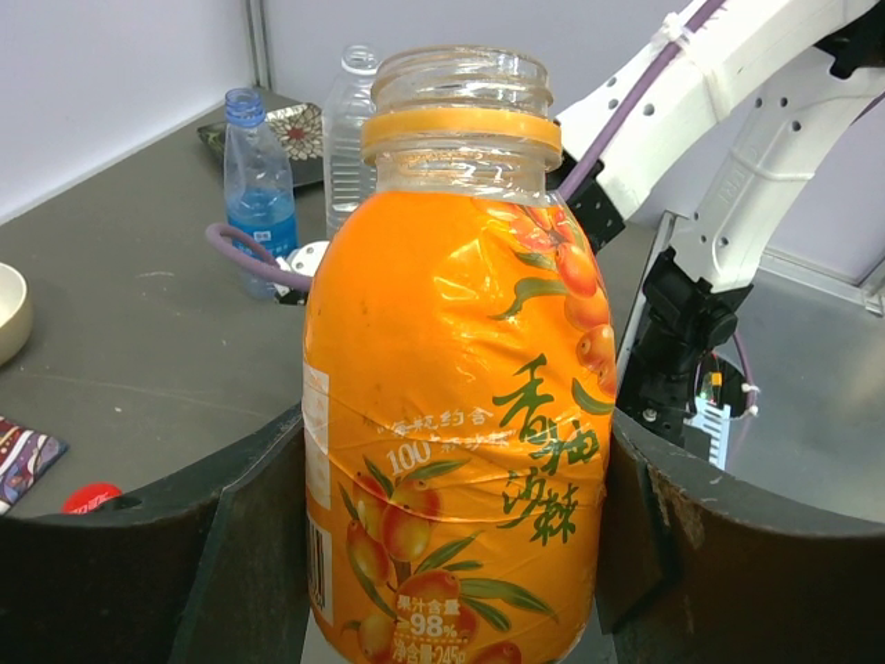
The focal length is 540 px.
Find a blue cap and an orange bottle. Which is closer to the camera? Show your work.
Blue cap: at (244, 107), depth ≈ 45.4 cm
Orange bottle: at (459, 338), depth ≈ 8.7 cm
Depths: 8.7 < 45.4
Closer to the camera: orange bottle
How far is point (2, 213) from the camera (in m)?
0.636
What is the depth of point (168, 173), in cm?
72.8
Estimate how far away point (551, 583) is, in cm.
9.5
